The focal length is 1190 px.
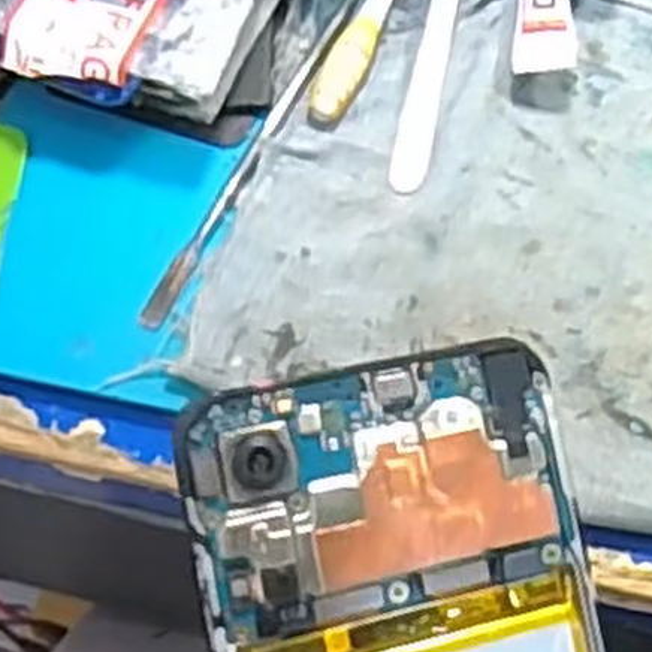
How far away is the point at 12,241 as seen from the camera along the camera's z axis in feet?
1.210

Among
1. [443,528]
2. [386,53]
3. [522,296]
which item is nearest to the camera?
[443,528]

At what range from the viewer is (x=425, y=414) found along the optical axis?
220mm

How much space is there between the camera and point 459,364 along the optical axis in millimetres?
222

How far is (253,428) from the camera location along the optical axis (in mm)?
215

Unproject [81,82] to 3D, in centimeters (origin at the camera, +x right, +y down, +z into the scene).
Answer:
(-7.2, -7.2, 35.8)

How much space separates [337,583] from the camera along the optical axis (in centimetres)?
21.3

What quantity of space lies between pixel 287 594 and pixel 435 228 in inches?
6.68

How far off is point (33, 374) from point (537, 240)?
15.2cm

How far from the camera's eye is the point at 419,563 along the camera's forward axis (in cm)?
21.6

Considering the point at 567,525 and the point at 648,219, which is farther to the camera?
the point at 648,219

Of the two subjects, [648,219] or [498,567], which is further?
[648,219]

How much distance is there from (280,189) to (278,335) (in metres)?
0.049

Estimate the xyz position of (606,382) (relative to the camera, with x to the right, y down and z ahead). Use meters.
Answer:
(0.080, 0.016, 0.334)

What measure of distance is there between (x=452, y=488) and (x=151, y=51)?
18.6 centimetres

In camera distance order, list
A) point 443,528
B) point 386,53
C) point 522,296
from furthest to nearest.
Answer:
point 386,53 > point 522,296 > point 443,528

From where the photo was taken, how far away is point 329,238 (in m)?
0.359

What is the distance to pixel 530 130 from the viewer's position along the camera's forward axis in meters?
0.372

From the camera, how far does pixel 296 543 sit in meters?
0.213

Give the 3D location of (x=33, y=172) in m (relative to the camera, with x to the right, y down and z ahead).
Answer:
(-0.089, -0.047, 0.376)

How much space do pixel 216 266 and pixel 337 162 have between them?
5.0cm

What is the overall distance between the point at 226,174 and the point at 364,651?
0.640ft
